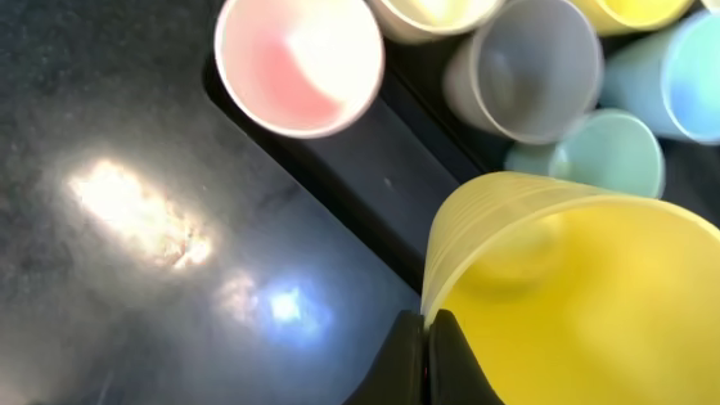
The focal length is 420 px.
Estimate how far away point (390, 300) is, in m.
0.31
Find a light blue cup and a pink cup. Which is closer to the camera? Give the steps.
Light blue cup: pixel (687, 75), depth ≈ 27.1 cm
Pink cup: pixel (298, 41), depth ≈ 21.5 cm
Comparison: 21.5 < 27.1
Closer: pink cup
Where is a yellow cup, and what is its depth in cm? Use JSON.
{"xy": [593, 283], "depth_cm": 14.1}
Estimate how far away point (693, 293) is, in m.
0.11
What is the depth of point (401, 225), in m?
0.30
